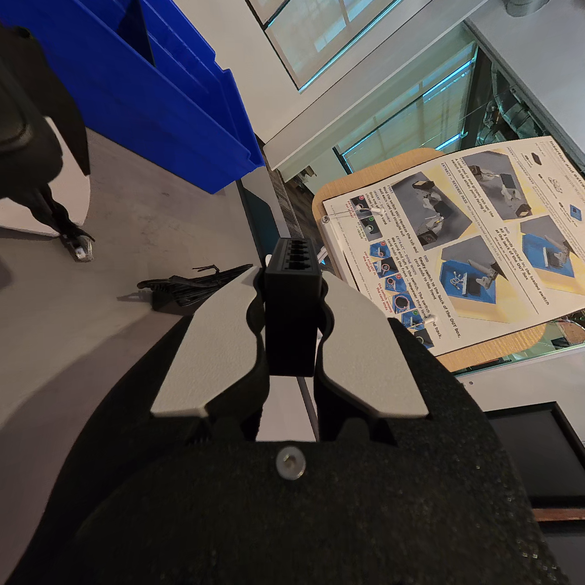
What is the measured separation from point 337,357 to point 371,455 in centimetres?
3.0

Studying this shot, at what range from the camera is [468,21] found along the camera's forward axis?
2405 mm

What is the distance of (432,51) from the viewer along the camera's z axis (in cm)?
269.8

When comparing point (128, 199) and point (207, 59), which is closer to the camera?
point (128, 199)

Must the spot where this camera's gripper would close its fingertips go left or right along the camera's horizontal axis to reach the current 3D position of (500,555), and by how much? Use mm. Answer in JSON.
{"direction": "right", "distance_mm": 33}

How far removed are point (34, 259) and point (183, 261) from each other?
0.132 meters

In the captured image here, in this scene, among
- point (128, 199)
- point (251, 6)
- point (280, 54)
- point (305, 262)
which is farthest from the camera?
point (280, 54)

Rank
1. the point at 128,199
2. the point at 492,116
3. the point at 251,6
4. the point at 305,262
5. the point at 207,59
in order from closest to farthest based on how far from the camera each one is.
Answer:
the point at 305,262, the point at 128,199, the point at 207,59, the point at 251,6, the point at 492,116

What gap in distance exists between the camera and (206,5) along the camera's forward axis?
1.995 meters

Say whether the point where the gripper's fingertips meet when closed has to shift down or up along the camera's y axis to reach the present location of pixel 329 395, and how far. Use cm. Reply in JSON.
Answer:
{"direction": "down", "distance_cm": 3.9}

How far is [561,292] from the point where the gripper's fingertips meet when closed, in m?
0.408

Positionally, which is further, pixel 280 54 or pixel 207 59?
pixel 280 54

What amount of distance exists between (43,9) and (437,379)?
0.330 meters

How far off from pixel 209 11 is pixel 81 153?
297.6 centimetres

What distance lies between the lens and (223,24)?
6.994ft

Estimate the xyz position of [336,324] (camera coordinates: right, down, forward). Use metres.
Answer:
(0.016, 0.012, 0.089)

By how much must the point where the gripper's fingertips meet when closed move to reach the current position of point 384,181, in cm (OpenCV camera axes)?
(15.2, -17.4, 26.3)

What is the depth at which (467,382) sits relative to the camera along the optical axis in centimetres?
327.5

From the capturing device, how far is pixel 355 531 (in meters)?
0.041

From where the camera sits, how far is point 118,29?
32.5 centimetres

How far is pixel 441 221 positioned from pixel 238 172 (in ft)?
1.039

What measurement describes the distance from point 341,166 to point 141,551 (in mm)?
4923

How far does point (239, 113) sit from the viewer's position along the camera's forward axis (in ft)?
1.311

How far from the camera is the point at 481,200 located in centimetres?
37.3

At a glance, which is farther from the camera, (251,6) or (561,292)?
(251,6)

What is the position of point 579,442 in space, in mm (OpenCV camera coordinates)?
(764, 400, 654)

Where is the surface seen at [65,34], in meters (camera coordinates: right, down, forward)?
(-0.174, -0.198, 0.188)
